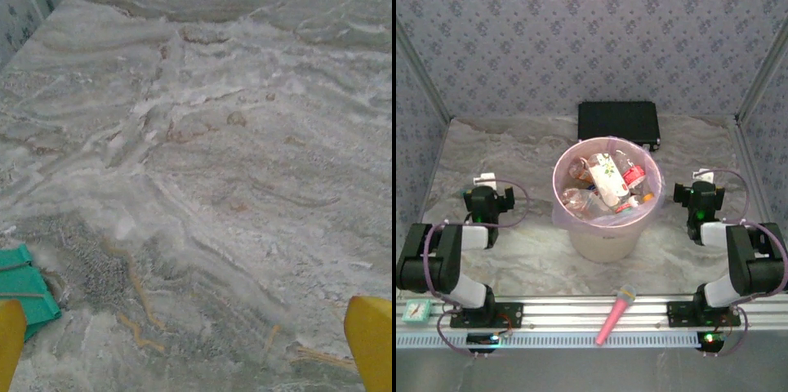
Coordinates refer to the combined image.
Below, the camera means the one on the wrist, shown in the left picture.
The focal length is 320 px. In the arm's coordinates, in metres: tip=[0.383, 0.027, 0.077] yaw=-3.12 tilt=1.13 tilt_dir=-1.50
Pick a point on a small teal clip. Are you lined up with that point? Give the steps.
Small teal clip: at (15, 282)
Spot straight below the gripper: (198, 362)
Gap right in the image ≈ -0.089 m
Gap up in the image ≈ 0.035 m
Image right, in the arm's axes = (cos(yaw), sin(yaw)) = (cos(-3.12), sin(-3.12)) = (-1.000, -0.022)
Image up, in the arm's axes = (-sin(yaw), cos(yaw)) = (0.022, -1.000)
Move = gap right * image right + gap up * image up = -0.089 * (-1.000, -0.022) + 0.035 * (0.022, -1.000) = (0.090, -0.033) m
New position = tip + move = (0.383, 0.027) + (0.090, -0.033) = (0.473, -0.006) m
Length of the move = sqrt(0.090^2 + (-0.033)^2) = 0.096 m
Lined up (within 0.02 m)? 0.096 >= 0.02, so no
